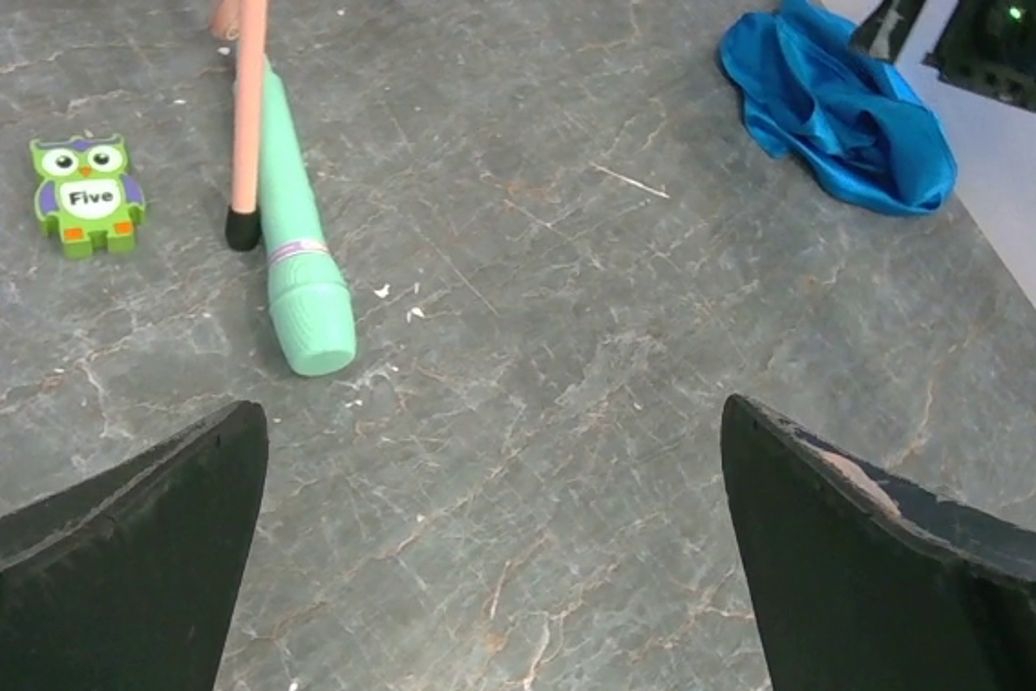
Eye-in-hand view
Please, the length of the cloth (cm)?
24.1 centimeters.
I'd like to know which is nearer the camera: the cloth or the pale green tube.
The pale green tube.
